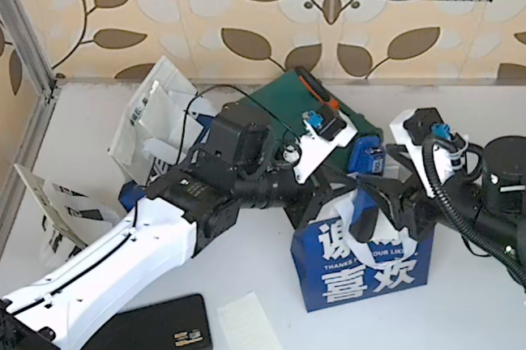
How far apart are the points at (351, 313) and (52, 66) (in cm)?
80.2
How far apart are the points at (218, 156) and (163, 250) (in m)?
0.13
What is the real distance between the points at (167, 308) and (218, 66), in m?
0.52
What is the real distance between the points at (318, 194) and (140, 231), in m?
0.22
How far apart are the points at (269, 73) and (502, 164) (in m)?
0.74
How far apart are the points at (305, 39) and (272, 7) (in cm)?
9.8
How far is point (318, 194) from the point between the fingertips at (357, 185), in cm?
10.6
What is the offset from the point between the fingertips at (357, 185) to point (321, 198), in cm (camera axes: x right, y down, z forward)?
-5.1, 0.9, -9.2
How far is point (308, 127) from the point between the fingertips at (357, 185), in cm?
13.6
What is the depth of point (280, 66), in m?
1.24
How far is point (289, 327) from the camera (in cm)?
90.8
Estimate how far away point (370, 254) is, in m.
0.85
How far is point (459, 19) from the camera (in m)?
1.14
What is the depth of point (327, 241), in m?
0.83
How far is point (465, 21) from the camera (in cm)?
114.9
